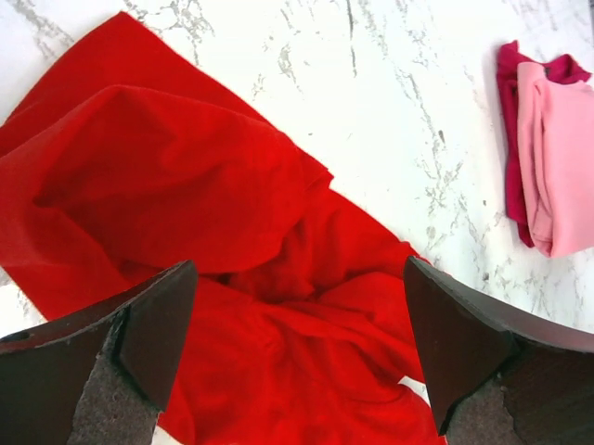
- the red cloth @ (139, 169) depth value: 19.2 cm
